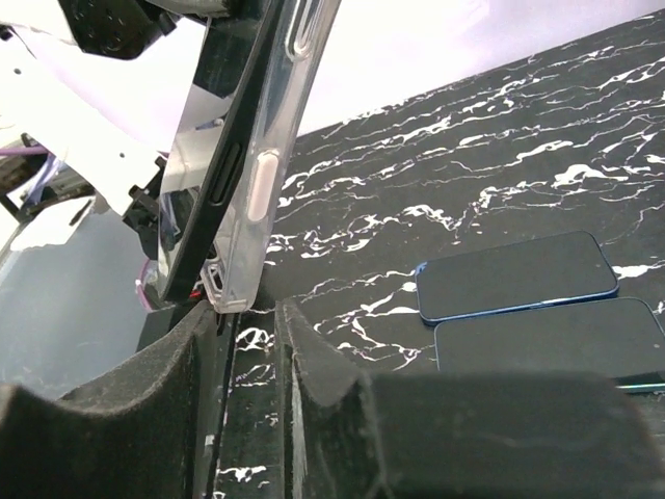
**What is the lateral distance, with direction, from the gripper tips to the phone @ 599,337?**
9.6 inches to the right

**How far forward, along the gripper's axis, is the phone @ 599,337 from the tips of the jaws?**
roughly 2.8 inches

